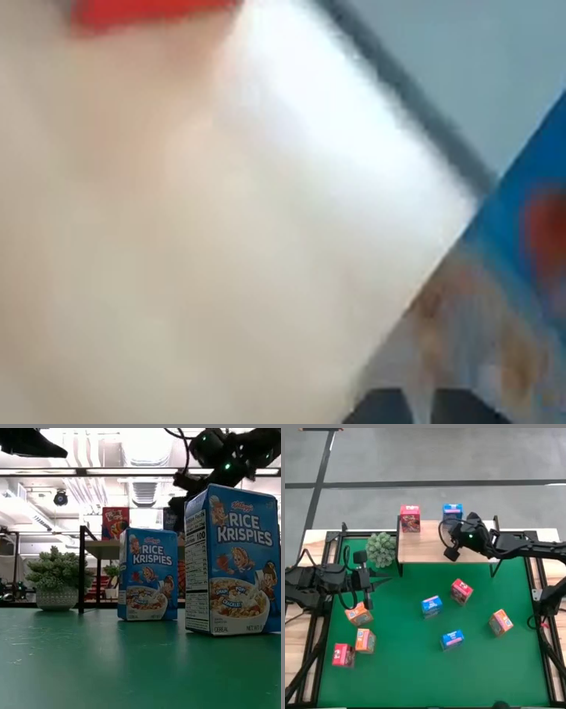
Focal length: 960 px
> Is distance camera to the point at x=7, y=62 smaller than 11 cm?
No
> What's the depth to the point at x=75, y=219 (centimetres)?
17.2
> At what distance from the camera does the point at x=287, y=39 appear (centimetres)?
22.1
> In the actual world, the point at x=210, y=199 is how far from the point at x=290, y=4 (centimetres)?
6.7
